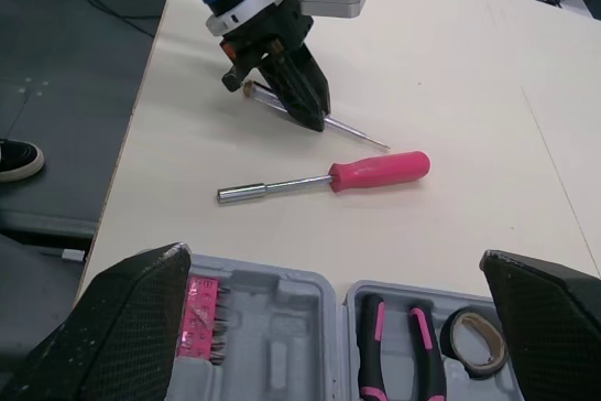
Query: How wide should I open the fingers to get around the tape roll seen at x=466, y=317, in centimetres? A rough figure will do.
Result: 4 cm
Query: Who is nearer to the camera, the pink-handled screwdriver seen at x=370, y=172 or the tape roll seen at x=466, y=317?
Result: The tape roll
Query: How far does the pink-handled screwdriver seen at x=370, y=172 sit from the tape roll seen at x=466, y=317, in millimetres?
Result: 126 mm
